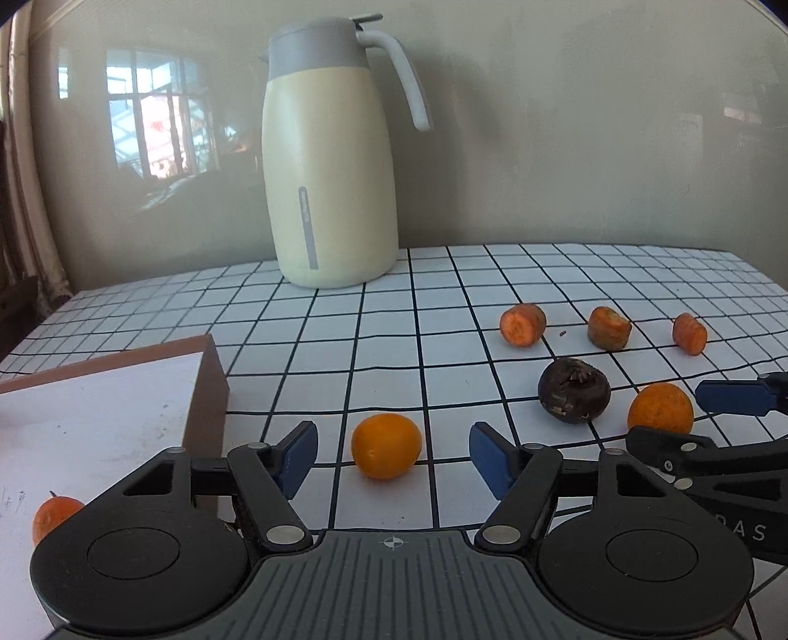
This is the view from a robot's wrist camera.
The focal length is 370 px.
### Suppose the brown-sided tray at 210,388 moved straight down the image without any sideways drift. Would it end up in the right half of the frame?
no

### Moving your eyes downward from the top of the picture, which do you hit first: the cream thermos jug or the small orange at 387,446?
the cream thermos jug

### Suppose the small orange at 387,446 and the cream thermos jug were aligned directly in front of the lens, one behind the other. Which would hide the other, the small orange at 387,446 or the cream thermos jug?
the small orange

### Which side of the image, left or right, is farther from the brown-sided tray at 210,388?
right

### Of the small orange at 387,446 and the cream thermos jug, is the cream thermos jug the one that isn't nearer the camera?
yes

